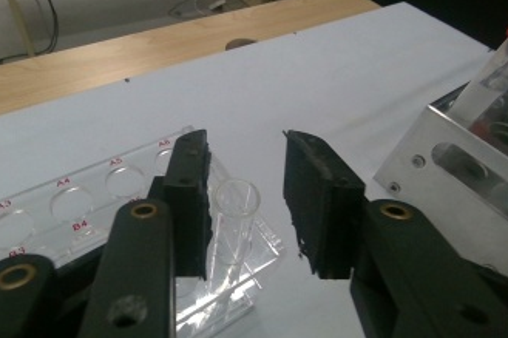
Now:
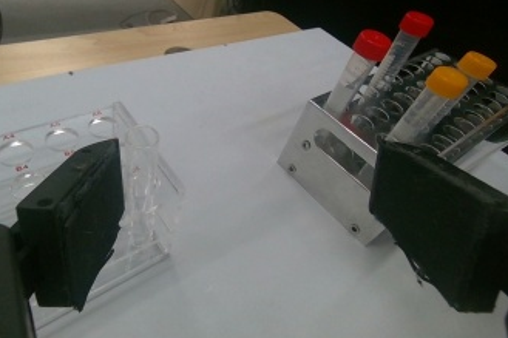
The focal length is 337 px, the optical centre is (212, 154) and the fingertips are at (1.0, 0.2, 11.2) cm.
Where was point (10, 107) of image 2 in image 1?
[65, 124]
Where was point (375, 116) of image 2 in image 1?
out of view
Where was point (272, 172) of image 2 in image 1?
[369, 191]
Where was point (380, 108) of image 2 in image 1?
out of view
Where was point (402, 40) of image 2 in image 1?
out of view
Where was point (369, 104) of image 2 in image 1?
out of view
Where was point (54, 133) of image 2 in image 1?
[116, 171]
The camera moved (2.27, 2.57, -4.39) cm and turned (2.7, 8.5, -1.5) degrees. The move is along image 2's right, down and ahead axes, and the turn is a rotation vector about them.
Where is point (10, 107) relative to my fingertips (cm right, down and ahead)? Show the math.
Match in image 1: (65, 124)
Lens distortion: small
Without the rotation = (65, 124) rotated by (-2.7, -8.5, 1.5) degrees = (2, 133)
Parallax in y = 133 − 107 = 26 px
Pixels from centre = 133 − 154 = -21 px
Depth = (focal length × move down − pixels from centre × move ahead) / parallax = (337 × 2.57 − (-21) × (-4.39)) / 26 = (866.09 − 92.19) / 26 = 773.9 / 26 = 29.8 cm
Right of the camera ≈ -18.1 cm
Down from the camera ≈ -4.2 cm
Offset = (right, down, depth) − fingertips = (-18.1, -4.2, 29.8) − (1.0, 0.2, 11.2) = (-19.1, -4.4, 18.6) cm
Between the fingers? no
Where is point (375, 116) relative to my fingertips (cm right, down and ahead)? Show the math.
Match in image 1: out of view, so can't triangulate
Depth by eye ≈ 26.0 cm
Right of the camera = (x − centre x) × depth / focal length = (375 − 212) × 26.0 / 337 = 12.6 cm
Down from the camera = (y − centre y) × depth / focal length = (116 − 154) × 26.0 / 337 = -2.9 cm
Offset = (right, down, depth) − fingertips = (12.6, -2.9, 26.0) − (1.0, 0.2, 11.2) = (11.6, -3.1, 14.8) cm
Between the fingers? no
